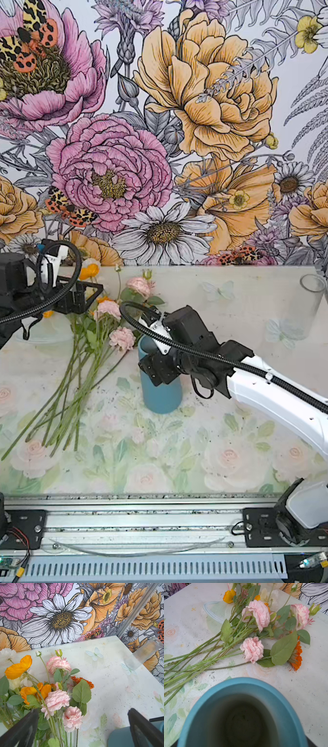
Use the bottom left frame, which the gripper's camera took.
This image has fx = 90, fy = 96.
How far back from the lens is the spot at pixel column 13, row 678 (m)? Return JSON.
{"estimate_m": 0.207}
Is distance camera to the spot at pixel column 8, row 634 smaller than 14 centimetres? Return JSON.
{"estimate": false}
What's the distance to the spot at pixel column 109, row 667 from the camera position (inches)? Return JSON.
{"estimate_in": 21.2}
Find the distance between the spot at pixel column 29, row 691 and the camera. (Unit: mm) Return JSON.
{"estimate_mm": 262}
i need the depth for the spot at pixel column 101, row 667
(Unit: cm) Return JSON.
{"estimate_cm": 51.7}
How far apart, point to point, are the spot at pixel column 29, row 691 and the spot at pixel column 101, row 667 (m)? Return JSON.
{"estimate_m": 0.366}
